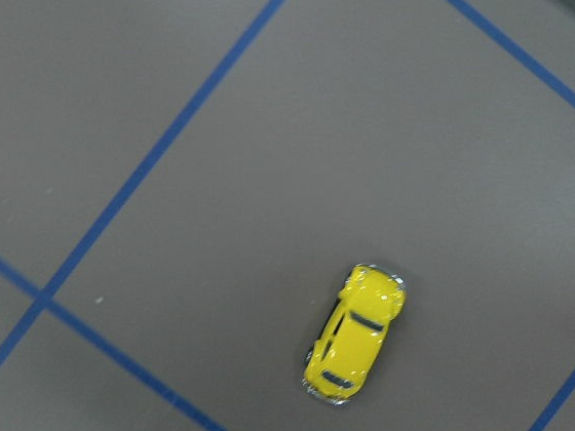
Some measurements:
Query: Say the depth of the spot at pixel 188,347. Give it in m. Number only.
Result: 0.405
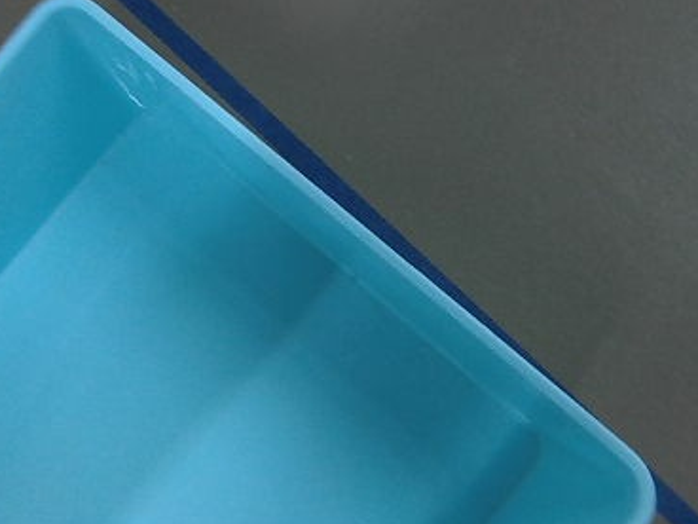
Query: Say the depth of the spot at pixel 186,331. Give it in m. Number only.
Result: 0.364
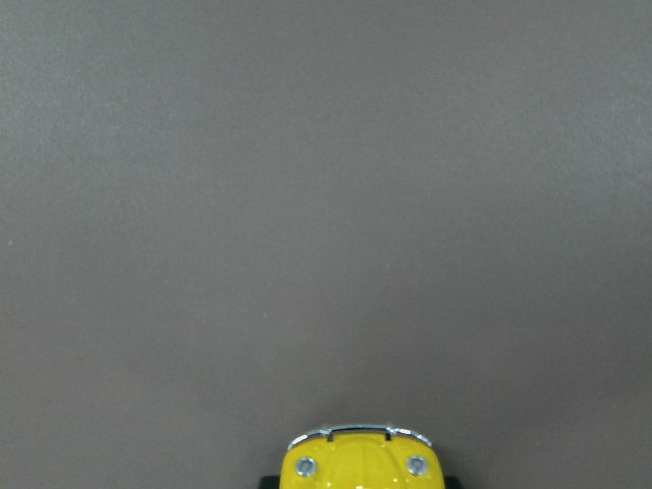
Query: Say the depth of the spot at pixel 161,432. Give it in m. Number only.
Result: 0.164
